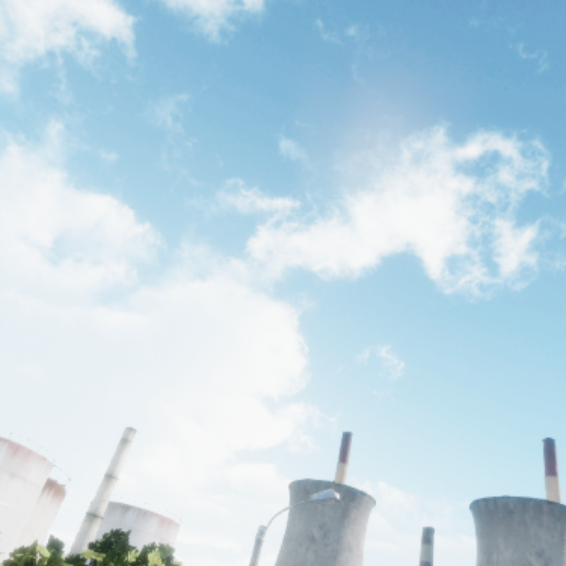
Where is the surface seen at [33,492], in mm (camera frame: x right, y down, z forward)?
(-26261, 22956, 49737)

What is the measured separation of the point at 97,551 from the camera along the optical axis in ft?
92.5

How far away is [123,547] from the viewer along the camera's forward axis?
2783 cm

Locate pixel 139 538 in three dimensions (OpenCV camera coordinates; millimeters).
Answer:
(-18952, 34755, 61246)

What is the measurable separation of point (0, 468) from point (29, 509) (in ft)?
20.9

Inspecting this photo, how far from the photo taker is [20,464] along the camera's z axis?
48141 millimetres

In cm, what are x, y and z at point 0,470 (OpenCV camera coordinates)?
(-2767, 1914, 4661)

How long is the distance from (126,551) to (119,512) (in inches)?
1521

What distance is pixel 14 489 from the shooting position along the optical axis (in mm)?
47163

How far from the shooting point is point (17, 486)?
156ft

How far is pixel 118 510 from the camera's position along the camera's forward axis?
205ft

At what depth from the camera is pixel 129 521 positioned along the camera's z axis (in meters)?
61.9

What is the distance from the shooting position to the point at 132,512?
62.6 meters

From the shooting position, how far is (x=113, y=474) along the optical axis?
59.0 m
